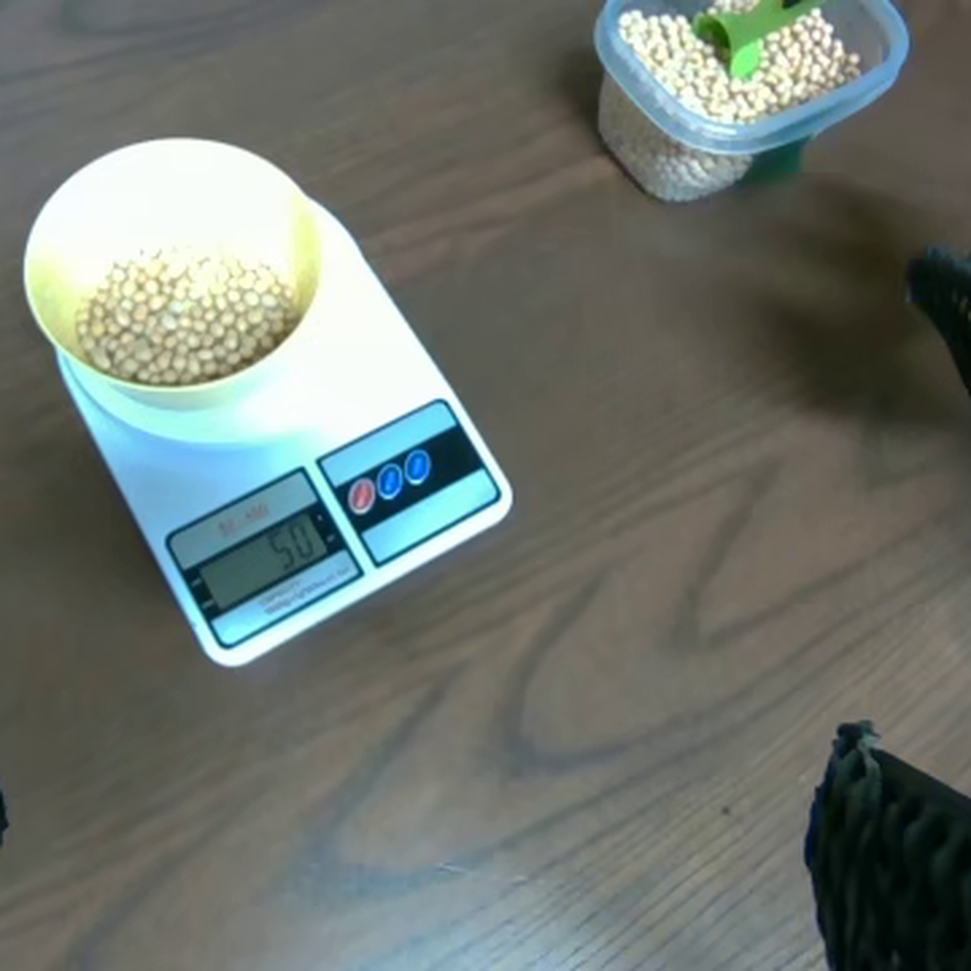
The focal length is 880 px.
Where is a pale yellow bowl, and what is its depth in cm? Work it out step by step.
Position in the image: (187, 192)
Endpoints: (25, 275), (316, 275)
Size in the image = 316 - 25 = 291 px
Physical size ≈ 11.5 cm
Distance = focal length × physical size / size in the image = 880 × 11.5 / 291 = 34.8 cm
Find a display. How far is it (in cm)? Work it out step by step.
Position in the image: (284, 548)
Endpoints: (208, 590), (318, 531)
Size in the image = √((318 - 208)² + (590 - 531)²) = 125 px
Physical size ≈ 5.1 cm
Distance = focal length × physical size / size in the image = 880 × 5.1 / 125 = 35.9 cm
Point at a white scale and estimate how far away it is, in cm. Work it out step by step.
Position in the image: (303, 494)
Endpoints: (137, 520), (427, 355)
Size in the image = √((427 - 137)² + (520 - 355)²) = 334 px
Physical size ≈ 14.9 cm
Distance = focal length × physical size / size in the image = 880 × 14.9 / 334 = 39.3 cm
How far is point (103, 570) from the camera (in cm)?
37.9
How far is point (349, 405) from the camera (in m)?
0.396
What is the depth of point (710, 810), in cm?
36.7
